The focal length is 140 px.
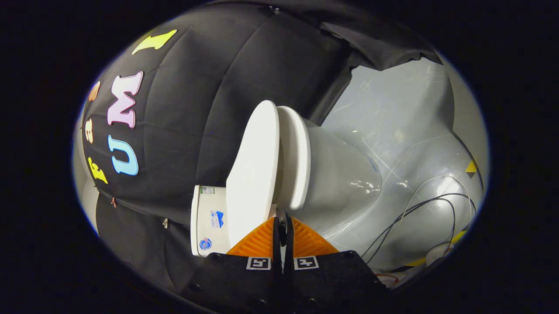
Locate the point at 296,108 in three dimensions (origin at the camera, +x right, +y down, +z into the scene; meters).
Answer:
(0.074, -0.336, 0.764)

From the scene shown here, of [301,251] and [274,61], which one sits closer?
[301,251]

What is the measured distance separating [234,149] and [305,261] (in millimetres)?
815

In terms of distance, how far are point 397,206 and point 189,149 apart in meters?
1.036

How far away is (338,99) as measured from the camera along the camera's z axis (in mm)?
753

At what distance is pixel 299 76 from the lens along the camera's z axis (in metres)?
0.634

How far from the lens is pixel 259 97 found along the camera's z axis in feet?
2.136

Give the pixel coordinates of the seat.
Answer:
[296, 161]

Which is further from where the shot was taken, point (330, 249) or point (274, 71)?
point (274, 71)

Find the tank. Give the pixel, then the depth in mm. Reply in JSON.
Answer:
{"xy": [208, 218], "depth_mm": 461}

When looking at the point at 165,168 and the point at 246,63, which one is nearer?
the point at 246,63

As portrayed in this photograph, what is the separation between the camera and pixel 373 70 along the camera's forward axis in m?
0.499

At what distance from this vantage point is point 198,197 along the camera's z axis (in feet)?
1.717

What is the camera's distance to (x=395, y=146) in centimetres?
39.2

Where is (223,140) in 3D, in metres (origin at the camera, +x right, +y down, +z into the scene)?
(-0.341, -0.119, 0.743)

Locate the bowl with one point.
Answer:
[345,183]

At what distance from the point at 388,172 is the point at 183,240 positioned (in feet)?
5.826

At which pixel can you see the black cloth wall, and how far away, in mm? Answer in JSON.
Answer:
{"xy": [209, 109], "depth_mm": 597}

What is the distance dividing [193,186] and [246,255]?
1.039m

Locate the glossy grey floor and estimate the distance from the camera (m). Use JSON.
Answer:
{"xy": [393, 117], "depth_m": 0.415}

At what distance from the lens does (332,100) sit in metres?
0.775

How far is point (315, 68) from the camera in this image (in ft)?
2.037
